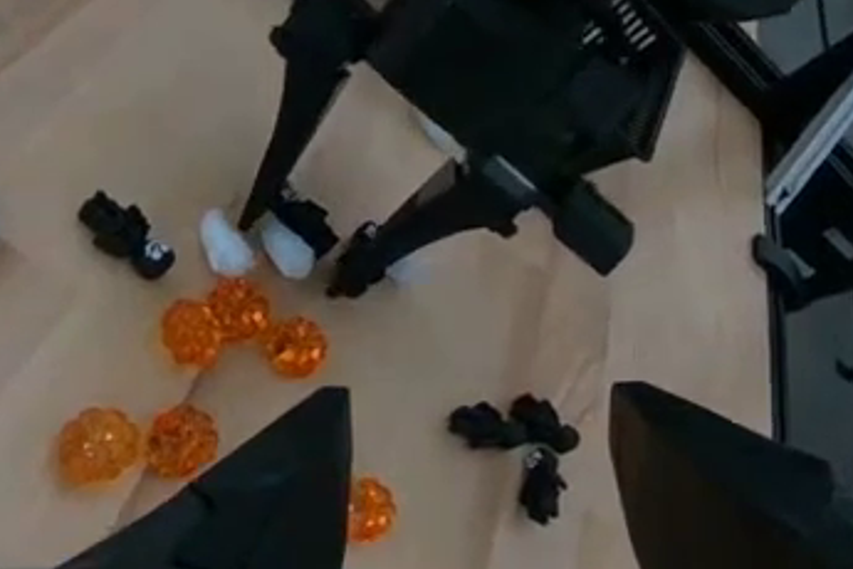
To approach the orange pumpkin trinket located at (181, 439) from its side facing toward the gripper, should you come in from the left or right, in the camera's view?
right

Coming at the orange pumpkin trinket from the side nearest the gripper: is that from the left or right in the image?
right

